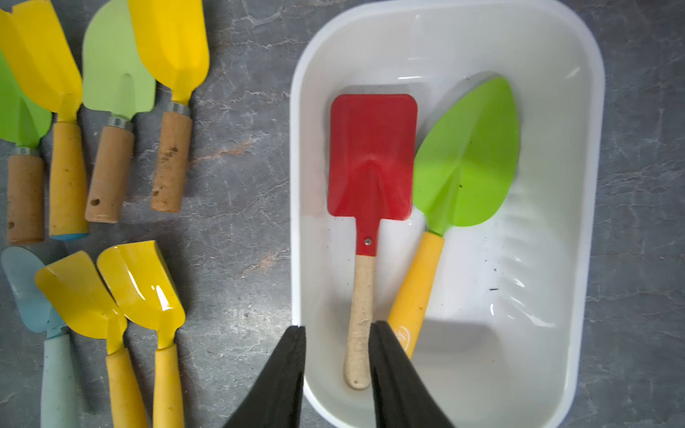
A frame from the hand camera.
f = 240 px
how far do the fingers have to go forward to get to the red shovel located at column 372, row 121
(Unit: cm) 13.5
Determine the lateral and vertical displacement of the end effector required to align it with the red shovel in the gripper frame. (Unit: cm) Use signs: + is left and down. -2.6, -6.0
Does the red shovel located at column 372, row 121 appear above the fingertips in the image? yes
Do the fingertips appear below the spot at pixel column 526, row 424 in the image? no
